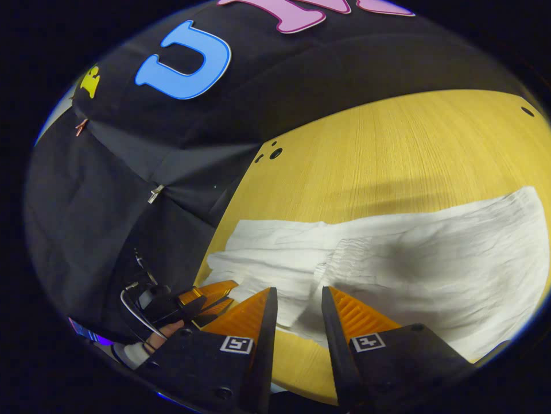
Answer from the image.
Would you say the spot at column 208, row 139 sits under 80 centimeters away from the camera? Yes.
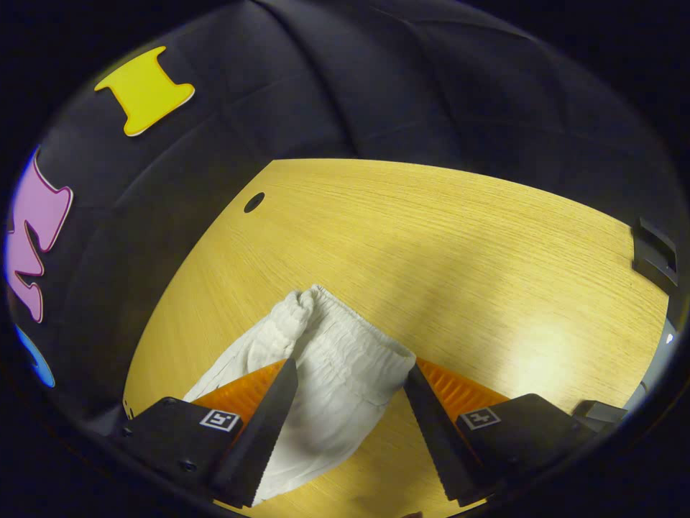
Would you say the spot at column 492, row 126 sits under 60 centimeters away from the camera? Yes.
